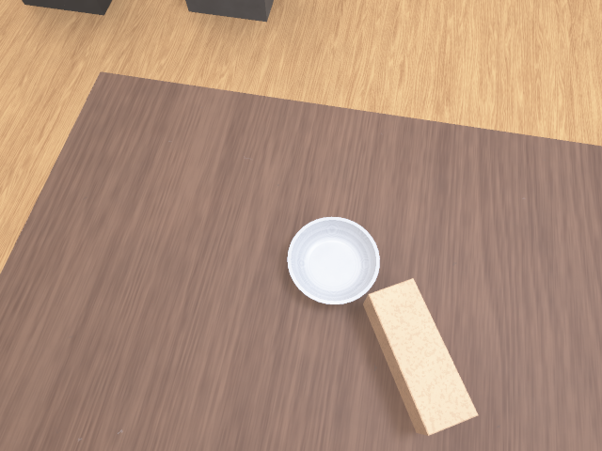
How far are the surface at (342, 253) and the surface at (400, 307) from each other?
Approx. 7.8 cm.
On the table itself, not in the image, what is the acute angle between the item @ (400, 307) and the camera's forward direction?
Approx. 17°.
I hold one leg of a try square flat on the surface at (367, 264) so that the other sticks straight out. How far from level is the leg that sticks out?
Approx. 44°.
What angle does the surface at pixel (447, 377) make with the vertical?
Approx. 90°.
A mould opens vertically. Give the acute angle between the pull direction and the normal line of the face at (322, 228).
Approx. 51°.
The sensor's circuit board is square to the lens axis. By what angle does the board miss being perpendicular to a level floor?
Approx. 67°.
